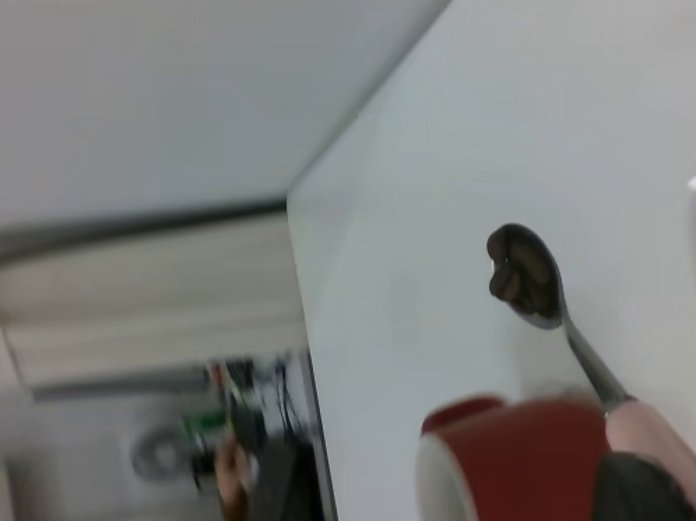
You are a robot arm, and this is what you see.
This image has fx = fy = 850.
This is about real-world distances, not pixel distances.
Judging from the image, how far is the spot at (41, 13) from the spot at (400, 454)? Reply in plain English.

It's about 45 centimeters.

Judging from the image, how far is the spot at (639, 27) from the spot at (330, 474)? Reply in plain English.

It's about 77 centimeters.

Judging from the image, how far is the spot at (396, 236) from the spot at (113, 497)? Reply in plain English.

It's about 283 centimeters.

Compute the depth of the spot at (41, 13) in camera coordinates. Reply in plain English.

Somewhere near 50 centimeters.

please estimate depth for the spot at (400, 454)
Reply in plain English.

73 centimeters from the camera.

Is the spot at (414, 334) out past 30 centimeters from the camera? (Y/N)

Y

